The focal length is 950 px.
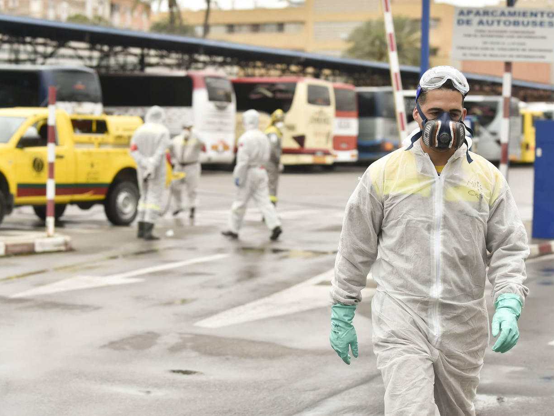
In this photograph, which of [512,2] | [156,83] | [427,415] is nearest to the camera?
[427,415]

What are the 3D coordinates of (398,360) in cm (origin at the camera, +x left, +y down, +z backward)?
(-44, 56, -349)

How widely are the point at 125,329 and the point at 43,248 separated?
5118mm

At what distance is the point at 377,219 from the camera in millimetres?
3708

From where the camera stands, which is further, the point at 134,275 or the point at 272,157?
the point at 272,157

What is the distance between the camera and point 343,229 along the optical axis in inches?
147

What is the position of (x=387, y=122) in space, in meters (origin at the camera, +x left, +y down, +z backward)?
(-4.65, -3.57, -40.07)

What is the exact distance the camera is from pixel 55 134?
50.3ft

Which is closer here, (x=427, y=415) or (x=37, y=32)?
(x=427, y=415)

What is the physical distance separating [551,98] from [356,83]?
18.6m

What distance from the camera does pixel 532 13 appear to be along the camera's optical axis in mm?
13384

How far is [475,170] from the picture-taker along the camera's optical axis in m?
3.72

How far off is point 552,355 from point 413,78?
4794 centimetres

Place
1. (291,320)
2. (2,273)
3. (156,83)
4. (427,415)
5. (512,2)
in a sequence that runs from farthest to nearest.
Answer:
(156,83) → (512,2) → (2,273) → (291,320) → (427,415)

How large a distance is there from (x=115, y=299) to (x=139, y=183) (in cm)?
548

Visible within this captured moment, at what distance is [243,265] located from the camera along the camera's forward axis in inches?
445

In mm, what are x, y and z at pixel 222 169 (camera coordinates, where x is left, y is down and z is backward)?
(2151, -1530, -37776)

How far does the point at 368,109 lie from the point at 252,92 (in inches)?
240

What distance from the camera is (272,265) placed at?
37.1 ft

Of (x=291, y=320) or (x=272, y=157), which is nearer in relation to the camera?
(x=291, y=320)

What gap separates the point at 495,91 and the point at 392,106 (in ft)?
71.5

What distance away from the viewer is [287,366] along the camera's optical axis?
6418 millimetres

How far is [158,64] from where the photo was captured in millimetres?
42019
